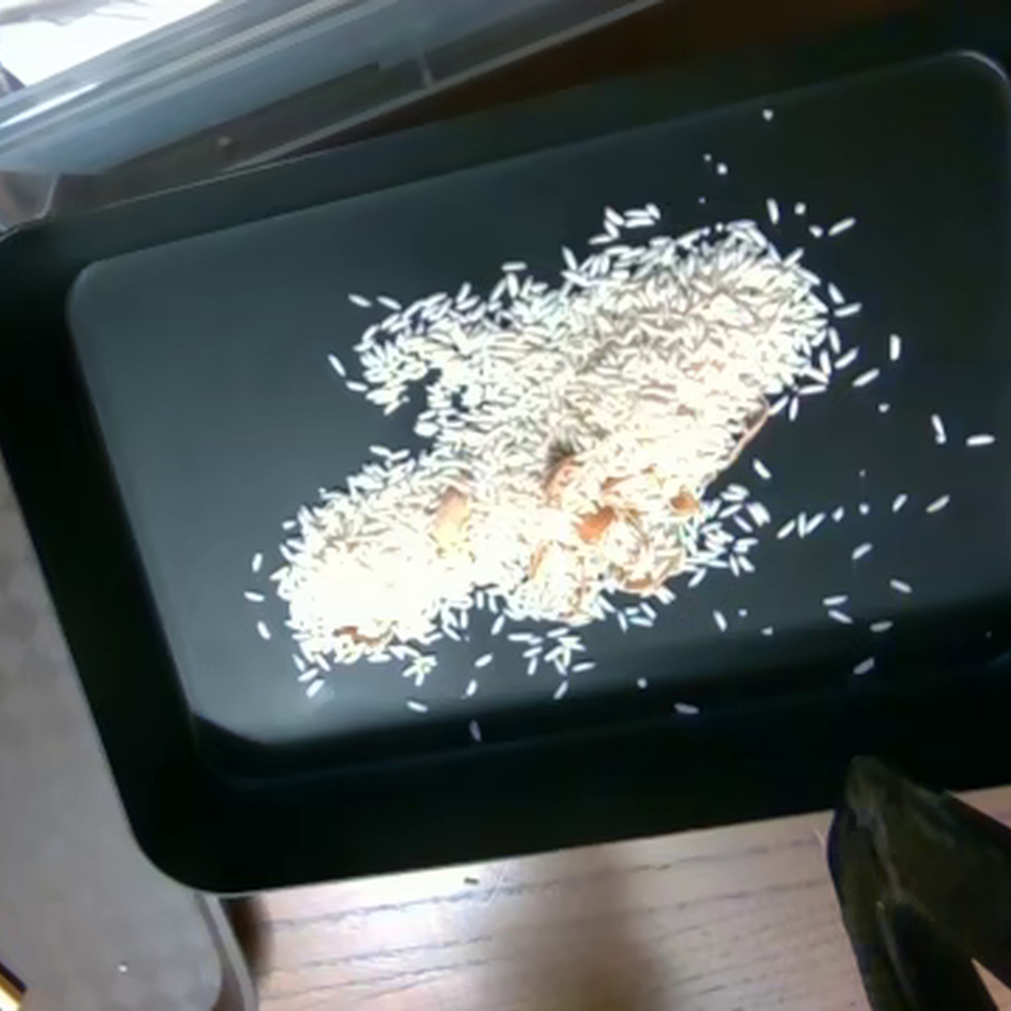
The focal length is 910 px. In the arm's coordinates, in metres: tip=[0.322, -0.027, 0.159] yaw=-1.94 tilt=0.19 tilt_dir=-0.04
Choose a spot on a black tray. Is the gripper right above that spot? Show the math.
Black tray: pixel (981, 127)
Going straight down, the gripper lands at: (411, 482)
Gap right in the picture ≈ 0.138 m
Gap up in the picture ≈ 0.093 m
Picture right, in the arm's axes = (cos(yaw), sin(yaw)) = (cos(-1.94), sin(-1.94)) = (-0.361, -0.933)
Picture up, in the arm's axes = (-sin(yaw), cos(yaw)) = (0.933, -0.361)
Move = gap right × picture right + gap up × picture up = 0.138 × (-0.361, -0.933) + 0.093 × (0.933, -0.361) = (0.037, -0.162) m
Goal = tip + move = (0.322, -0.027) + (0.037, -0.162) = (0.359, -0.189) m
Distance to move = √(0.037² + (-0.162)²) = 0.166 m
Lined up (within 0.02 m)? 0.166 ≥ 0.02, so no
